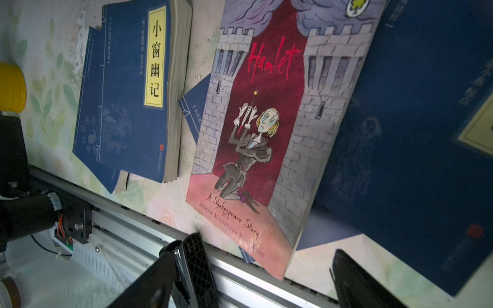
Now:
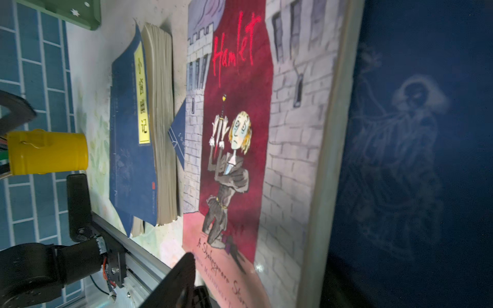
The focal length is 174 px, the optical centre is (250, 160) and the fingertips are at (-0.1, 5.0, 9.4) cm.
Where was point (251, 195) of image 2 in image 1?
[272, 164]
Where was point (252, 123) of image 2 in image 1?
[280, 118]
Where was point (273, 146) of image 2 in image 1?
[296, 137]
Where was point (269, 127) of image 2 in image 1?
[294, 124]
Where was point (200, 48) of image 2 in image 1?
[235, 43]
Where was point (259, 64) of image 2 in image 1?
[293, 82]
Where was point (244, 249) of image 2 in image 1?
[259, 198]
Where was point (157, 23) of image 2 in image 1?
out of view
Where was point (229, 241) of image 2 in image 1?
[245, 194]
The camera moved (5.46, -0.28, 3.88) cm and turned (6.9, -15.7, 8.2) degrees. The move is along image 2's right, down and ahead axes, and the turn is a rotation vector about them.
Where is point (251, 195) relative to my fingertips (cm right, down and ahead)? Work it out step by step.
In image 1: (272, 164)
Lens distortion: small
Corrected for the turn = (272, 164) rotated by (-6.9, 15.7, -8.2) degrees = (326, 179)
Shift in x = 326 − 251 = 75 px
Pixels from centre = 326 − 250 = 76 px
Depth = (focal length × move right − pixels from centre × move ahead) / shift = (174 × 5.46 − 76 × 3.88) / 75 = (950.04 − 294.88) / 75 = 655.16 / 75 = 8.7 cm
Right of the camera ≈ 0.1 cm
Down from the camera ≈ 1.6 cm
From the fingertips = (right, down, depth) − fingertips = (0.1, 1.6, 8.7) − (-0.1, 5.0, 9.4) = (0.2, -3.4, -0.7) cm
If I closed now, would that point be between the fingertips? no
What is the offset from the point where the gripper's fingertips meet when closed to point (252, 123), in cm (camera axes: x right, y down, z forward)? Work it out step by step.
In image 1: (280, 118)
Lens distortion: small
Corrected for the turn = (280, 118) rotated by (-6.9, 15.7, -8.2) degrees = (326, 130)
Shift in x = 326 − 252 = 74 px
Pixels from centre = 326 − 250 = 76 px
Depth = (focal length × move right − pixels from centre × move ahead) / shift = (174 × 5.46 − 76 × 3.88) / 74 = (950.04 − 294.88) / 74 = 655.16 / 74 = 8.9 cm
Right of the camera = (x − centre x) × depth / focal length = (252 − 250) × 8.9 / 174 = 0.1 cm
Down from the camera = (y − centre y) × depth / focal length = (123 − 160) × 8.9 / 174 = -1.9 cm
From the fingertips = (right, down, depth) − fingertips = (0.1, -1.9, 8.9) − (-0.1, 5.0, 9.4) = (0.2, -6.9, -0.5) cm
If I closed now, would that point be between the fingertips? no
